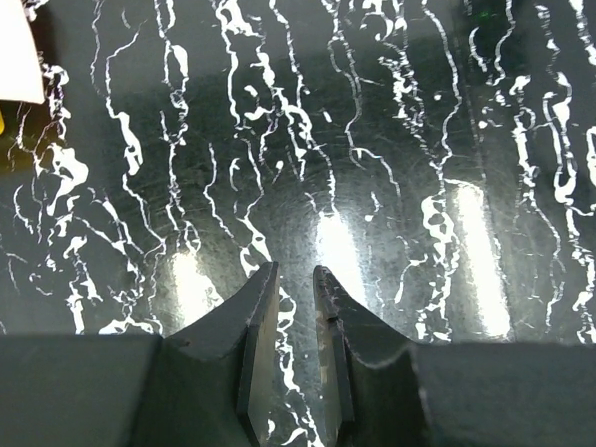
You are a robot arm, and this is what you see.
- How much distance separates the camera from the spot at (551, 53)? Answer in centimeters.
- Roughly 35.7 centimeters from the viewpoint.
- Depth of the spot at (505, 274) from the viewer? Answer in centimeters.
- 35.3 centimeters or so.
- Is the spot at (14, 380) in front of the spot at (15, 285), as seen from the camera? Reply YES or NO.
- YES
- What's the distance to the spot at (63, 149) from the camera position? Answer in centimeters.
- The camera is 32.0 centimeters from the spot at (63, 149).
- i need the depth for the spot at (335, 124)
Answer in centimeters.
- 33.9 centimeters from the camera.
